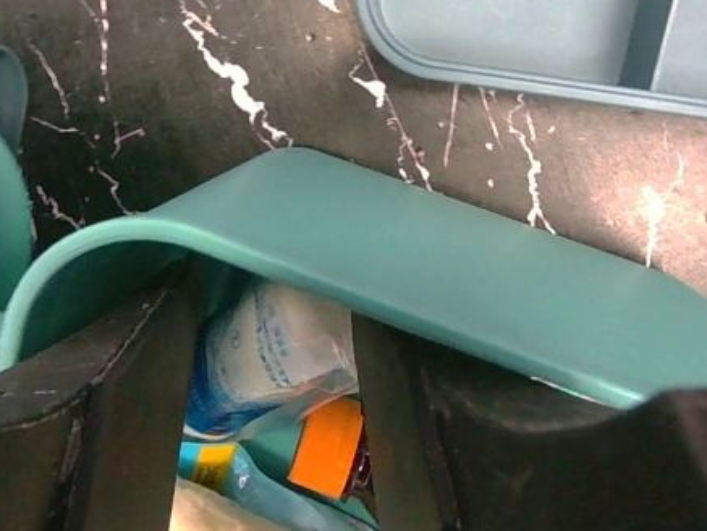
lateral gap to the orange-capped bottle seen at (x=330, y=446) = 1.7 centimetres right
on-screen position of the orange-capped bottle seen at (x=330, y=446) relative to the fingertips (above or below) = below
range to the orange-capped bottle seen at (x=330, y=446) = 18.4 centimetres
